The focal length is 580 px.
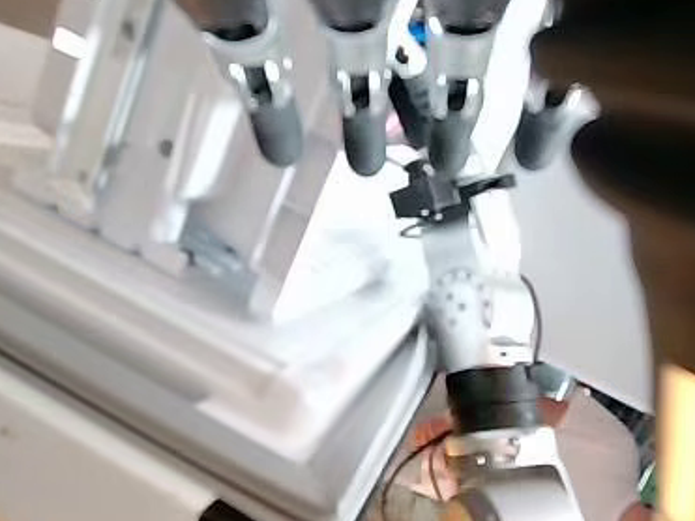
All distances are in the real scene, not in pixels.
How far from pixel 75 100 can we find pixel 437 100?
197 mm

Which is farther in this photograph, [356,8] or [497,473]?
[497,473]

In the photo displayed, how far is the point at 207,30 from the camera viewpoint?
0.124 m

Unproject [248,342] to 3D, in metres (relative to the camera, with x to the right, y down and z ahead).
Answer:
(-0.040, 0.034, 0.247)

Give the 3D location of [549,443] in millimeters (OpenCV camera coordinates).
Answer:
(130, 117, 352)

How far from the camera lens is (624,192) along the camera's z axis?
67 mm

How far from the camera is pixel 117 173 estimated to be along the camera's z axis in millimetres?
298

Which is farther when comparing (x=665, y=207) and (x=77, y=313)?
(x=77, y=313)

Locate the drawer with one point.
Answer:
(250, 229)

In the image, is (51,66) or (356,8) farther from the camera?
(51,66)

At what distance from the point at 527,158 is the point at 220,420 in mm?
144

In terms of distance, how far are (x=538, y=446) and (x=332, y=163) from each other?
22.2 cm

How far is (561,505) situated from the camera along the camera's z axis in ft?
1.068

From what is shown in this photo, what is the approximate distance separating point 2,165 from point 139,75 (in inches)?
3.90

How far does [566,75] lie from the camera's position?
0.225 feet

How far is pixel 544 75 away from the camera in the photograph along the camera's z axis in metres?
0.073

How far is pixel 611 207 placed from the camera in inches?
2.79

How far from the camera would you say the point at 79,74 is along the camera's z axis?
29.5 centimetres
